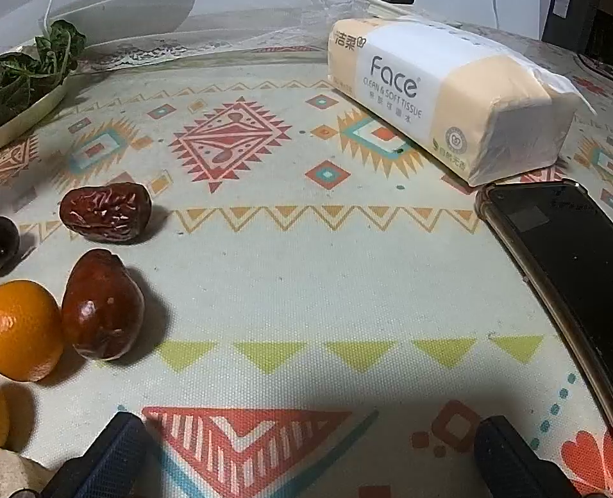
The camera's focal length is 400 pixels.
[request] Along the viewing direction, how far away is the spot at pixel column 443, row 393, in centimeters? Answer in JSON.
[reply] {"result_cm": 11.6}
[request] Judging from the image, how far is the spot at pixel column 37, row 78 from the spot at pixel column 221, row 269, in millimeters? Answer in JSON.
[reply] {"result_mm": 258}
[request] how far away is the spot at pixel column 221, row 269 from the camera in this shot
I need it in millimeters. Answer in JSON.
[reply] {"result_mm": 153}
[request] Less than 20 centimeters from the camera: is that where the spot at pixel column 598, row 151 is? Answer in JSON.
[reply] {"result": false}
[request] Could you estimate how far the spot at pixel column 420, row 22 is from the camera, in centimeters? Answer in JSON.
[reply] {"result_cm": 21.3}
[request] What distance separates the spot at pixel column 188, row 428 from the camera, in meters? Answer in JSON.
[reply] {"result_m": 0.108}
